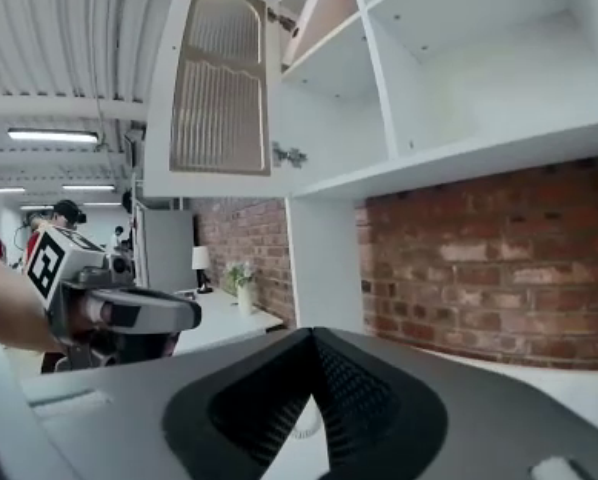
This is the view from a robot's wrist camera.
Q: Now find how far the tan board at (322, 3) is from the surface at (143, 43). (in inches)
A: 82.5
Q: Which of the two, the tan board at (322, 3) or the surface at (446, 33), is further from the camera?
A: tan board at (322, 3)
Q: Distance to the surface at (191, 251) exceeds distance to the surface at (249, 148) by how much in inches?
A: 74.4
